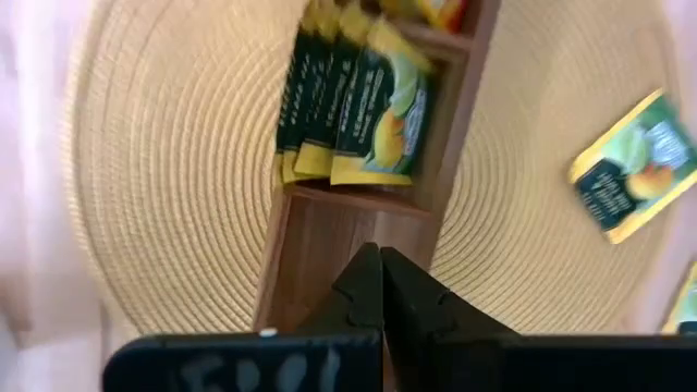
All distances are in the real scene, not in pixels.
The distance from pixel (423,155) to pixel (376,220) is 1.7 inches.
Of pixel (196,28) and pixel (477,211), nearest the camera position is pixel (196,28).
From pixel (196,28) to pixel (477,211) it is 7.4 inches.
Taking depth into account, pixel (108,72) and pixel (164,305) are 5.2 inches apart.
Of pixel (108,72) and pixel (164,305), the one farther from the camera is pixel (164,305).
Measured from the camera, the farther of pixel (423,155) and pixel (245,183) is pixel (245,183).
